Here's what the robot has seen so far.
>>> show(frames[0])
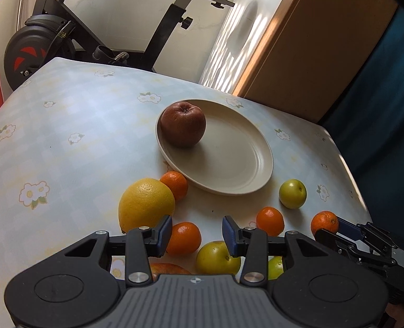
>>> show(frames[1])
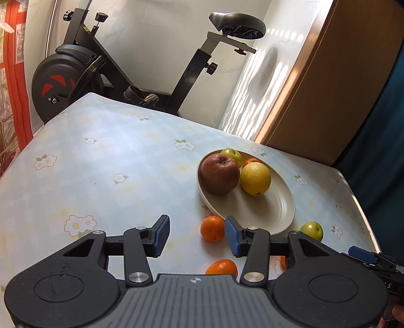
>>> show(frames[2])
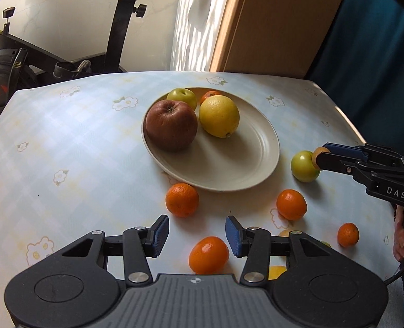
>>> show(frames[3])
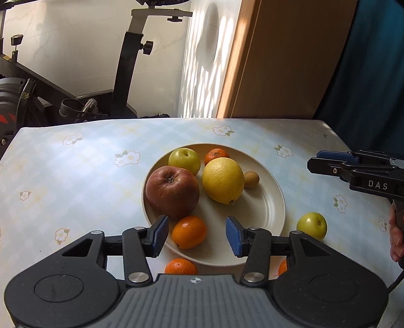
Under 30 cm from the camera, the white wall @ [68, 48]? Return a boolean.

False

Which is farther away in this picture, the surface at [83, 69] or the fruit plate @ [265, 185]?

The surface at [83, 69].

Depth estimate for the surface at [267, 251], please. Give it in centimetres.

8 cm.

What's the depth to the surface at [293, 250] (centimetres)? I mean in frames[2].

7 cm.

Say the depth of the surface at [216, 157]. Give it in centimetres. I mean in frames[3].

29 cm.

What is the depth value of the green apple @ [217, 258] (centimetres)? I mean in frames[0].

17 cm.

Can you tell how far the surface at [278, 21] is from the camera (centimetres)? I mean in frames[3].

32 cm.

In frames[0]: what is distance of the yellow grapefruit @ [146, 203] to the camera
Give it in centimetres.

17 cm.

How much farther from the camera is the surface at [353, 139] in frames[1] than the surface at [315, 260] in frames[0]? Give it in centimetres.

50 cm.

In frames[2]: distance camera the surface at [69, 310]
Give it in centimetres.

3 cm.

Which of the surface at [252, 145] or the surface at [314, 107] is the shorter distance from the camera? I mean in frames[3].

The surface at [252, 145].

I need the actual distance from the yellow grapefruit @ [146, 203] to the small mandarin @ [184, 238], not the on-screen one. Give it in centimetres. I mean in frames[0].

5 cm.

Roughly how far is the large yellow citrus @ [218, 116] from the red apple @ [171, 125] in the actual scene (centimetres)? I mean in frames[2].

7 cm.

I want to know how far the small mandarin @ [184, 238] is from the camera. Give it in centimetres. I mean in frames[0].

18 cm.

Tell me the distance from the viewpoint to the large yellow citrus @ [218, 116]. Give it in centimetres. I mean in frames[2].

25 cm.

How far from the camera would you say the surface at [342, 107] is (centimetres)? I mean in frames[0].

54 cm.

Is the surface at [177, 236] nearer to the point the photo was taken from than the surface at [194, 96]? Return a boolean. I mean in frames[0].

True

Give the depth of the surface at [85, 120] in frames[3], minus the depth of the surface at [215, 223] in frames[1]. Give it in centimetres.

25 cm.

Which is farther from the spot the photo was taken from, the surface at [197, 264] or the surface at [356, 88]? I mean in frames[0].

The surface at [356, 88].

